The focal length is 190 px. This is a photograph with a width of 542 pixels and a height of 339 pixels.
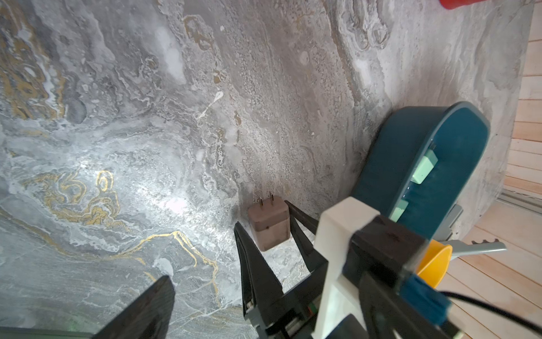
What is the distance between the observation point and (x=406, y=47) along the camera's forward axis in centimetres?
22.1

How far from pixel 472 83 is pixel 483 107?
85mm

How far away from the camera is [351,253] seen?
0.097m

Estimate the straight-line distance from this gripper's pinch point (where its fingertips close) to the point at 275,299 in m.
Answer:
0.065

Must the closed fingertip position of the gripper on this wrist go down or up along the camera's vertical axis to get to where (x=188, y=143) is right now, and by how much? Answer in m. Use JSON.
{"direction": "up", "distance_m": 0.073}

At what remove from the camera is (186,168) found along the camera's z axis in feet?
0.548

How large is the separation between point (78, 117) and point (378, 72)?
279mm

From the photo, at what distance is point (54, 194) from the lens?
13.4 cm

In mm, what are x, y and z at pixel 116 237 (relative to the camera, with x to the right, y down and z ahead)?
(-129, 52, 163)

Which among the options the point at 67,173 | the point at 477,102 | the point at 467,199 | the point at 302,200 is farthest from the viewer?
the point at 467,199

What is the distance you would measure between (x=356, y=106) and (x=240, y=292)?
26.6 cm

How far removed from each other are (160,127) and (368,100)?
225 mm

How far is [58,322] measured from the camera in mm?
167

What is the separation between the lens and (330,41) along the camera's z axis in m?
0.180

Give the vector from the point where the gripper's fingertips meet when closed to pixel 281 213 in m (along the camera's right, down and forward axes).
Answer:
(0.016, -0.010, 0.104)

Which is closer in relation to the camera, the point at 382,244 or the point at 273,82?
the point at 382,244

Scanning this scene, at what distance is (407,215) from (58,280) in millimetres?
448

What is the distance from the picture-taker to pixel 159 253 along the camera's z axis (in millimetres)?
185

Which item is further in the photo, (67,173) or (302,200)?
(302,200)

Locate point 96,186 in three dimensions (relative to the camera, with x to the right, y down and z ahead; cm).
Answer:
(-12.9, 1.0, 14.3)

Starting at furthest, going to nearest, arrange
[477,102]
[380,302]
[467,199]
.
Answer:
[467,199]
[477,102]
[380,302]

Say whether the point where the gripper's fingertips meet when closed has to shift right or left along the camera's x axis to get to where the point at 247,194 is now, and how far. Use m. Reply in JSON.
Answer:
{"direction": "left", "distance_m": 0.020}

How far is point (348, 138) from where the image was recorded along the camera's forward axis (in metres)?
0.236

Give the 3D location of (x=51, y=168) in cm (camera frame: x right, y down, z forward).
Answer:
(-14.6, -0.3, 12.8)

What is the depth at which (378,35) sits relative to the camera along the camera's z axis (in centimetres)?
19.9

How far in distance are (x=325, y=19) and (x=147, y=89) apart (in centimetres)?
16.0

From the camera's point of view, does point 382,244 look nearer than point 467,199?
Yes
